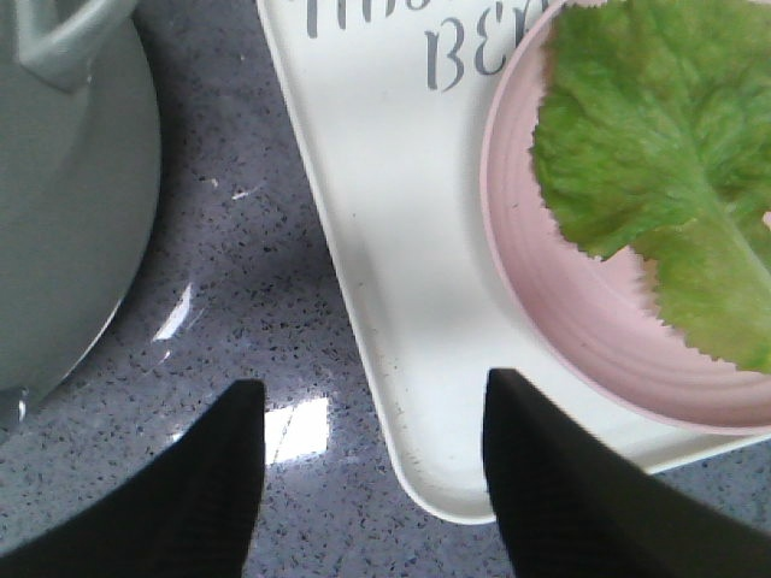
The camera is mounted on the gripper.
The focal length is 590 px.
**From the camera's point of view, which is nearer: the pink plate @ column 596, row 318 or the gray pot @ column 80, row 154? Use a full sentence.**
Of the pink plate @ column 596, row 318 and the gray pot @ column 80, row 154, nearest the camera position is the gray pot.

